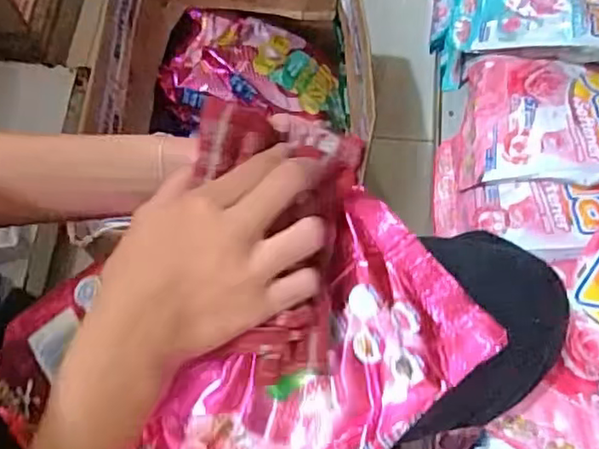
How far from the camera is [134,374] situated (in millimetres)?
299

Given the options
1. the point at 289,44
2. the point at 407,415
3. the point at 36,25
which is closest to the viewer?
the point at 407,415

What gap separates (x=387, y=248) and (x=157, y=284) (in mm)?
139

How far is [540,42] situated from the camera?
0.58 metres

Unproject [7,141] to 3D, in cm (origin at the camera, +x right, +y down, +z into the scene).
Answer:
(-16.8, -4.8, 36.4)

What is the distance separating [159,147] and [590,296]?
1.046 ft

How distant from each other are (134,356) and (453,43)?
0.49 m

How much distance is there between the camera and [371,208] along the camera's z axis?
1.254 feet

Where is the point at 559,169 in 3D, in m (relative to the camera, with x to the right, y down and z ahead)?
(0.222, -0.047, 0.518)

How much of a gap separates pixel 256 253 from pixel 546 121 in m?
0.36

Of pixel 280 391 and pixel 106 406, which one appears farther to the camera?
pixel 280 391

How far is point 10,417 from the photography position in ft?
1.17

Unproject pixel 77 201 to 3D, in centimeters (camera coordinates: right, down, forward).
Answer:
(-13.3, -1.3, 37.8)

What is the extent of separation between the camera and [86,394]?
0.972ft

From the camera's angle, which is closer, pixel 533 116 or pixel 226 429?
pixel 226 429

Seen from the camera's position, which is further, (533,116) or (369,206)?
(533,116)

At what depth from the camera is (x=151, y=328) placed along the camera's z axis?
0.991ft

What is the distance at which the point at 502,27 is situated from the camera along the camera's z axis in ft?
1.99

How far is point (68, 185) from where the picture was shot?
37.3 cm

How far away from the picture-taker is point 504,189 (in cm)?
53.9

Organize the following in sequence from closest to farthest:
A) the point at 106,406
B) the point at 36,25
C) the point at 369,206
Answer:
the point at 106,406 < the point at 369,206 < the point at 36,25

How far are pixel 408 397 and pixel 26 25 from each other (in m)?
1.08

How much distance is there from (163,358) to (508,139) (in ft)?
1.26
